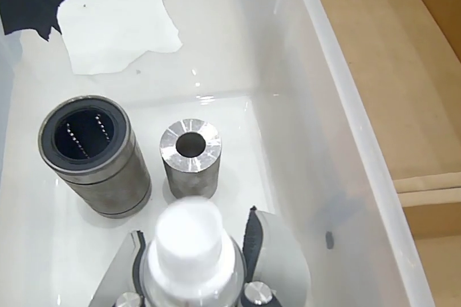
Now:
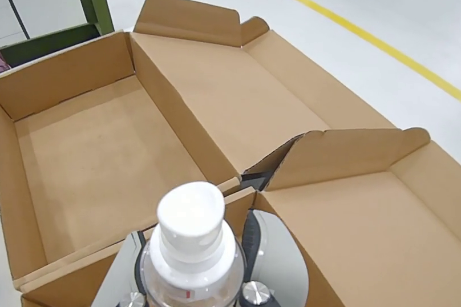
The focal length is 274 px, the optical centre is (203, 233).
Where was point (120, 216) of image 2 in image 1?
[391, 141]
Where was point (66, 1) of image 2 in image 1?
out of view
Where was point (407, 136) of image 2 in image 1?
out of view
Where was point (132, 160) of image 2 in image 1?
[404, 71]
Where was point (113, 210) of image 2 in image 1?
[381, 130]
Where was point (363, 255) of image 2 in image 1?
out of view
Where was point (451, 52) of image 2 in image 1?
out of view
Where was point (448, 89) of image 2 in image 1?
out of view
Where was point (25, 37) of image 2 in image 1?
out of view
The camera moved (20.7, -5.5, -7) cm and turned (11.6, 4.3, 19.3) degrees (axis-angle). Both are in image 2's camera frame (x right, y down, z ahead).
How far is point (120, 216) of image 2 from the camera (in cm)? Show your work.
Same point in image 1: (391, 141)
Lens distortion: too large to triangulate
Depth: about 31.1 cm
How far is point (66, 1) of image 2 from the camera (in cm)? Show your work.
Same point in image 1: out of view, so can't triangulate
Depth: about 144.7 cm
